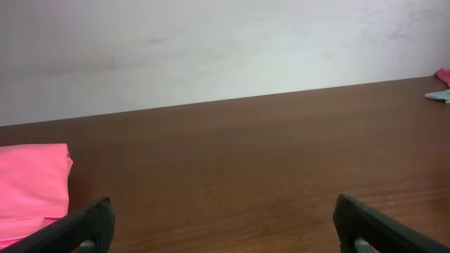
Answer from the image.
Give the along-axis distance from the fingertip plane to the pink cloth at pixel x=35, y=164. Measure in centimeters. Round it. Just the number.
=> 19
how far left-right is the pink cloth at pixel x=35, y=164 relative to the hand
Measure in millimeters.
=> left by 271
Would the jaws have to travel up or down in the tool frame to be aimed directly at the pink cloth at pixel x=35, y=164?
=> down
